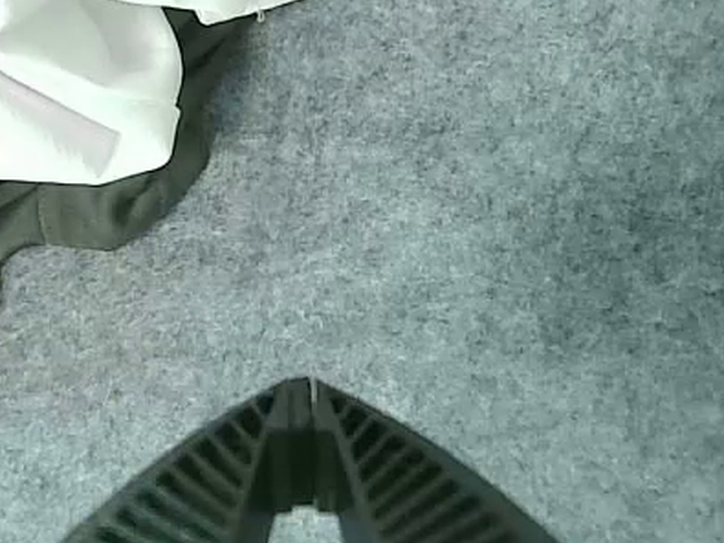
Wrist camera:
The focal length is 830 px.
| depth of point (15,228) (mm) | 222 |
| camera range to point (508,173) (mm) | 223 |
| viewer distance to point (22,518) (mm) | 240 |
